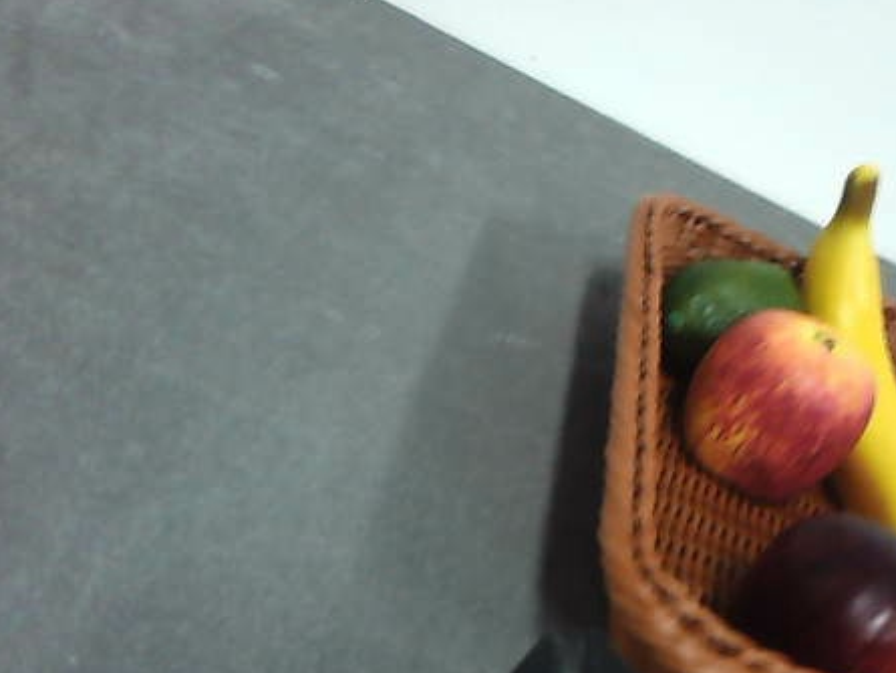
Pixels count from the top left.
If the gripper moves right in the camera's view, relative to the green fruit at <729, 297> is it heading toward it or away from it? toward it
Counting everything to the gripper's left as seen by the camera, is the plum at <852, 607> one of the things counted? no
Swinging the camera to the left, is the yellow banana at <890, 412> lost from view later or earlier than the middle of the current shot? earlier
If air were blown at the yellow banana at <890, 412> from the outside inward toward the photo's middle, which way would the yellow banana at <890, 412> be pushed, left or right? left
